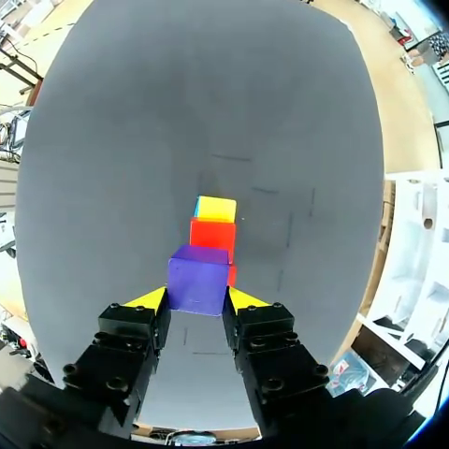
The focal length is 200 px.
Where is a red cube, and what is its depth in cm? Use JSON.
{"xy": [209, 233], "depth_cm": 13.3}
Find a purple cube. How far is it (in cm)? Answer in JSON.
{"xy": [198, 268], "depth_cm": 9.3}
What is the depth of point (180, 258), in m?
0.095
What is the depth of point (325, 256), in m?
0.262
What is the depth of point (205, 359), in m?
0.271
